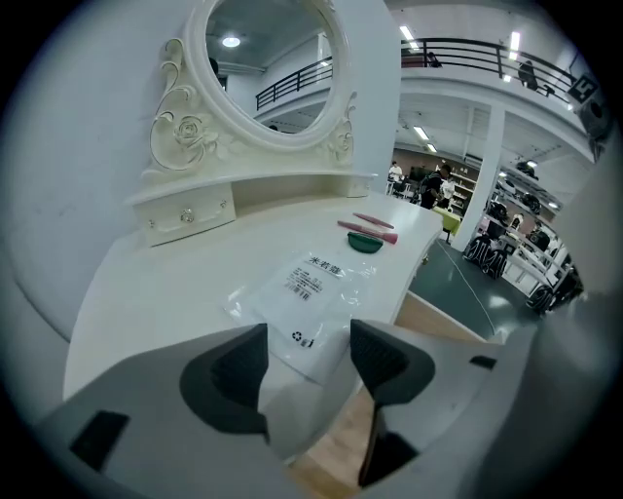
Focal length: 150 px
> Figure out whether the packet near (310,297) or pixel (274,226) is nearer the camera.
The packet near (310,297).
> What's the camera's distance to the raised shelf near (195,200) (centimetres)?
19.5 cm.
> What distance is pixel (274,168) from the camera at (centimetres)?
37.7 cm.
> I'm wondering how far the raised shelf near (195,200) is from pixel (385,288). Give it in centimetres.
30.2 cm.
> i need the depth for pixel (385,288)
Give it in centimetres.
15.3 cm.
> Pixel (342,286) is how far from the camera (centimetres)?
15.5 cm.
> From this vantage point, how far off is pixel (324,157) (centimetres)?
47.8 cm.
